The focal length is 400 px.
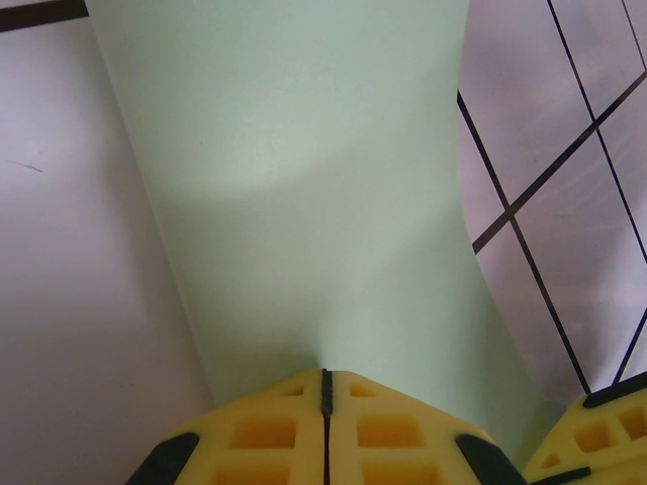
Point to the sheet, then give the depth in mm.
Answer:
[302,181], 99 mm

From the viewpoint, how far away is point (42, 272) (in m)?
0.070

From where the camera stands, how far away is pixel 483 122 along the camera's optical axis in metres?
0.149

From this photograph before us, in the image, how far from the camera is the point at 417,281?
0.386 feet

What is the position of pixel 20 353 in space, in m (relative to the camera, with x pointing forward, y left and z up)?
(0.067, 0.051, -0.018)

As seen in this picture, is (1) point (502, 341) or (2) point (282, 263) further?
(1) point (502, 341)

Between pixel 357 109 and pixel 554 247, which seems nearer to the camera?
pixel 357 109

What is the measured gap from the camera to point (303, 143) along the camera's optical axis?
100 millimetres

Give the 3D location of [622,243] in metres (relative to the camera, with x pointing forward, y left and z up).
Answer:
(0.204, -0.155, 0.001)

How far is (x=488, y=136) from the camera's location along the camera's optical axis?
149mm

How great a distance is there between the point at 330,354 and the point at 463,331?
52 mm

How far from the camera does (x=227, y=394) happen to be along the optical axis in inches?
3.34

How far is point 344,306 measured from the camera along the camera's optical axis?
10.2 cm

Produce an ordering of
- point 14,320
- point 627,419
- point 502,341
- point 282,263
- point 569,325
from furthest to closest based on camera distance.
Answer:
1. point 569,325
2. point 502,341
3. point 627,419
4. point 282,263
5. point 14,320

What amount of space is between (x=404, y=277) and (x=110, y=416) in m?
0.079

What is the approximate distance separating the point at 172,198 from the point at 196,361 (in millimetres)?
34

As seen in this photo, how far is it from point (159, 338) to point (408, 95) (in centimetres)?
9.9

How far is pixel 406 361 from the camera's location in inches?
4.44
